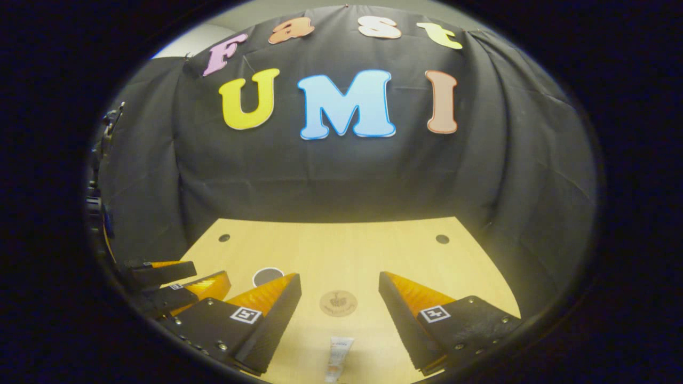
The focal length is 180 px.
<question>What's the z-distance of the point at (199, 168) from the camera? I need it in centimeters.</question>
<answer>Depth: 62.9 cm.</answer>
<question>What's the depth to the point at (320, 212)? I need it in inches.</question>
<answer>I'd estimate 28.8 in.</answer>
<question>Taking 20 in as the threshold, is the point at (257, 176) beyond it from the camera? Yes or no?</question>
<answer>Yes.</answer>
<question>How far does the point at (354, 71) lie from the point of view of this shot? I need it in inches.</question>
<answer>I'd estimate 18.4 in.</answer>
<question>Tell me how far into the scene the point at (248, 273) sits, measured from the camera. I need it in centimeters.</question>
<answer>It's roughly 40.6 cm from the lens.</answer>
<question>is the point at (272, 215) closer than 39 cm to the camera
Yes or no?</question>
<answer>No.</answer>
